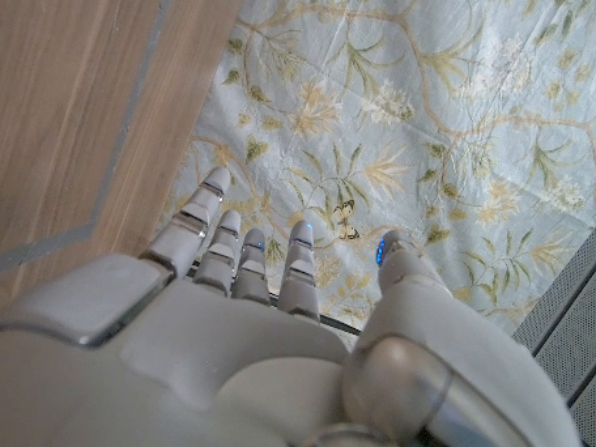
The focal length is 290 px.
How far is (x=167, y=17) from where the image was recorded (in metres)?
0.301

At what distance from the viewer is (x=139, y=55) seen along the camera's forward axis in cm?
27.8

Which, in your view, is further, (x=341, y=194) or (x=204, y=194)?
(x=341, y=194)

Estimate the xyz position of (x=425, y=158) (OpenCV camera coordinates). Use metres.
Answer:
(0.255, -0.120, 0.616)

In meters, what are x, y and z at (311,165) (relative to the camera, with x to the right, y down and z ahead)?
(0.025, -0.109, 0.603)

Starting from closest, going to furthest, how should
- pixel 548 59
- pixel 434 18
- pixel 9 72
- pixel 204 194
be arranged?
1. pixel 204 194
2. pixel 9 72
3. pixel 434 18
4. pixel 548 59

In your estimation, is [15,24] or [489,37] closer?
[15,24]

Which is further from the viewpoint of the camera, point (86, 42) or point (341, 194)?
point (341, 194)

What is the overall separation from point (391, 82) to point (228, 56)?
0.311 meters

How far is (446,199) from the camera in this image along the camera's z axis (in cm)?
64.1

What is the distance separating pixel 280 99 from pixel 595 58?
0.590m

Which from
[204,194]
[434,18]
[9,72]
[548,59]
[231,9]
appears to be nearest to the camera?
[204,194]

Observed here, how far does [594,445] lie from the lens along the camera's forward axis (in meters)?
1.072

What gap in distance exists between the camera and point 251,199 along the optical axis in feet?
1.987

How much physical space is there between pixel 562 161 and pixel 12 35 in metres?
0.855

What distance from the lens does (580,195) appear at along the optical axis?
0.669 m

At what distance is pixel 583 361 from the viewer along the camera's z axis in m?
1.185

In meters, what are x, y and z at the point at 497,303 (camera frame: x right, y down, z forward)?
(0.472, 0.179, 0.726)

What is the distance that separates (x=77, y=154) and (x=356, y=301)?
23.55 inches

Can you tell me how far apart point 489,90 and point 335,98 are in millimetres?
290

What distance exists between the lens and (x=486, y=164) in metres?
0.626

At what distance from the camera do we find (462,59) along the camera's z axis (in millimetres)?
563

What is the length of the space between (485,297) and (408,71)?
0.509 m
